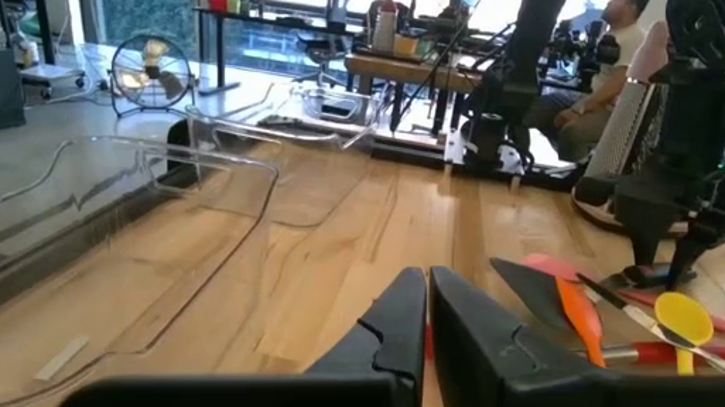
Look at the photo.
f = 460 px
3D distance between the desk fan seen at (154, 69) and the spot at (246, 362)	420 cm.
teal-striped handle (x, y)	No teal-striped handle visible.
